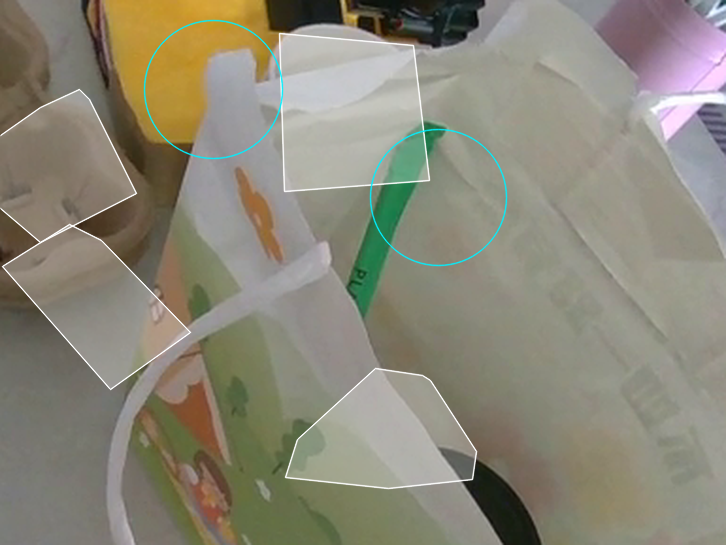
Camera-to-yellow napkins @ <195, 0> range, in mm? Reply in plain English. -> The yellow napkins @ <195, 0> sit about 506 millimeters away.
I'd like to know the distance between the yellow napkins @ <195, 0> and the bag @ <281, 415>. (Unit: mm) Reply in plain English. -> I'd say 374 millimeters.
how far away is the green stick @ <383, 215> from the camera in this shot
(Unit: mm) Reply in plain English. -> 303 millimeters or so.
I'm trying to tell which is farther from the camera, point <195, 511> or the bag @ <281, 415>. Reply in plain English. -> Point <195, 511> is further away.
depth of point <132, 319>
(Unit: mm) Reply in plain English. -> Maybe 416 millimeters.
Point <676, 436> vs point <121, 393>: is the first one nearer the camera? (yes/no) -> yes
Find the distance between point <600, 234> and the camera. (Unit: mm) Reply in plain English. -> It's 264 millimeters away.
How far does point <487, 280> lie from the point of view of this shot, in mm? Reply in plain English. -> 311 millimeters or so.
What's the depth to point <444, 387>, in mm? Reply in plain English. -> Somewhere near 351 millimeters.
